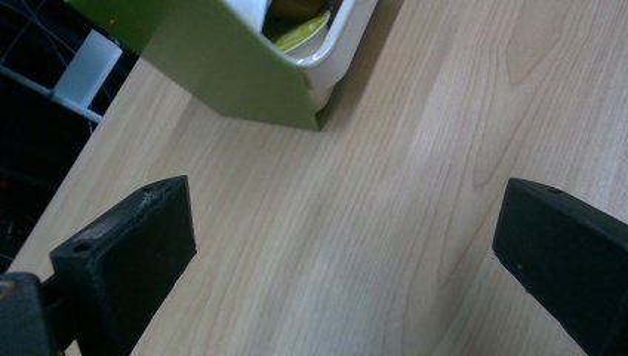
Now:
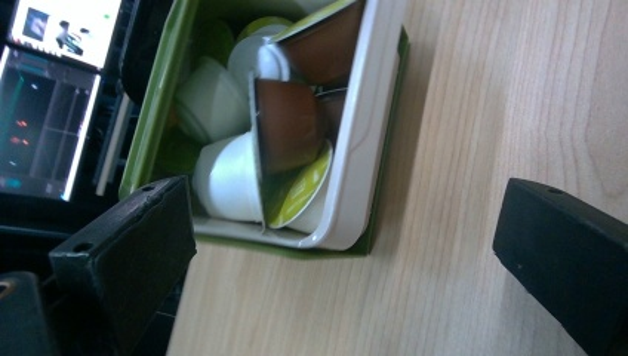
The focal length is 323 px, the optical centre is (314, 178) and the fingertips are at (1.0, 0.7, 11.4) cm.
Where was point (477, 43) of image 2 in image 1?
out of view
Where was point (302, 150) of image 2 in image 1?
[305, 3]
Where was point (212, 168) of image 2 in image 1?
out of view
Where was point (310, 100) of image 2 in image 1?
out of view
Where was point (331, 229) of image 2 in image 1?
[329, 54]
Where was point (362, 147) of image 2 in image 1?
[363, 7]
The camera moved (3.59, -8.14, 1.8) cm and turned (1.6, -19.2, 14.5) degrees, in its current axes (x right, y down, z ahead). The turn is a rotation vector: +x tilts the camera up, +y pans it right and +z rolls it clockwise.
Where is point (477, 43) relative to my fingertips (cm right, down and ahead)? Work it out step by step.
Match in image 1: out of view, so can't triangulate
Estimated depth: about 16.5 cm
Right of the camera = (x - centre x) * depth / focal length = (477 - 314) * 16.5 / 323 = 8.3 cm
Down from the camera = (y - centre y) * depth / focal length = (43 - 178) * 16.5 / 323 = -6.9 cm
From the fingertips = (right, down, depth) - fingertips = (8.3, -6.9, 16.5) - (1.0, 0.7, 11.4) = (7.3, -7.6, 5.1) cm
Between the fingers? no
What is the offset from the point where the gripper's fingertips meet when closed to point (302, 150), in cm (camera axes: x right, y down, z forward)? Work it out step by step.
Match in image 1: (305, 3)
Lens distortion: small
With the camera's turn undone = (305, 3) rotated by (-1.6, 19.2, -14.5) degrees = (370, 4)
Disparity in y = 4 - 150 = -146 px
Pixels from centre = 4 - 178 = -174 px
Depth = (focal length * move down - pixels from centre * move ahead) / disparity = (323 * (-8.14) - (-174) * 1.8) / (-146) = (-2629.22 - (-313.2)) / (-146) = -2316.02 / (-146) = 15.9 cm
Right of the camera = (x - centre x) * depth / focal length = (302 - 314) * 15.9 / 323 = -0.6 cm
Down from the camera = (y - centre y) * depth / focal length = (150 - 178) * 15.9 / 323 = -1.4 cm
From the fingertips = (right, down, depth) - fingertips = (-0.6, -1.4, 15.9) - (1.0, 0.7, 11.4) = (-1.6, -2.1, 4.5) cm
Between the fingers? no
